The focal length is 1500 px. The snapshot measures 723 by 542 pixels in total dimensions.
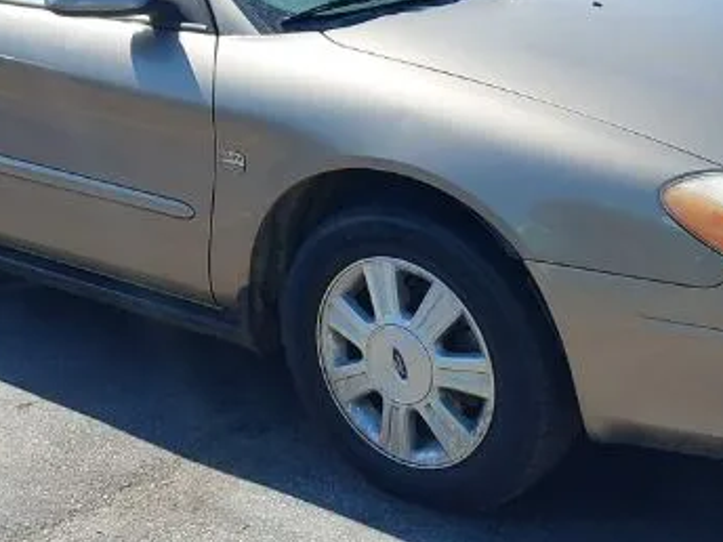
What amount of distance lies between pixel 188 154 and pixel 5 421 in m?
0.92

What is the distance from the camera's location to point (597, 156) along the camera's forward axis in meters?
2.98

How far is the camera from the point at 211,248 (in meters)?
3.56

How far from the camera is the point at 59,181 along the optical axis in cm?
382

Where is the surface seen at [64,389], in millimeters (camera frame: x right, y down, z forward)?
(-800, 317, 4079)

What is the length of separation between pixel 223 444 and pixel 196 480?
0.62ft

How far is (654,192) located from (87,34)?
60.4 inches

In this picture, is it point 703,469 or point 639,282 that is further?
point 703,469

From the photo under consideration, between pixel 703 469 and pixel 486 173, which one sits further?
pixel 703 469

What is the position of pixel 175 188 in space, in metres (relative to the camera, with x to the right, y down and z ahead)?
(-0.44, -0.20, 3.58)

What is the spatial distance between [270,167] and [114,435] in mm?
887

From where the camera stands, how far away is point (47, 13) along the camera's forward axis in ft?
12.5

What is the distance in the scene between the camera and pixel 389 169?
3.18 m

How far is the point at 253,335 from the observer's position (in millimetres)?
3652

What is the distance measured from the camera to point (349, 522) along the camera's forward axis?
342cm

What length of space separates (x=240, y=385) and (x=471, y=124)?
1.31 meters

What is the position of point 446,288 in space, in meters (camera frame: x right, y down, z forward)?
(0.18, 0.04, 3.19)

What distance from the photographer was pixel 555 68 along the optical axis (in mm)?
3194

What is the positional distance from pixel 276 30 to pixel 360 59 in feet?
0.86

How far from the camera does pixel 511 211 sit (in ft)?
9.92
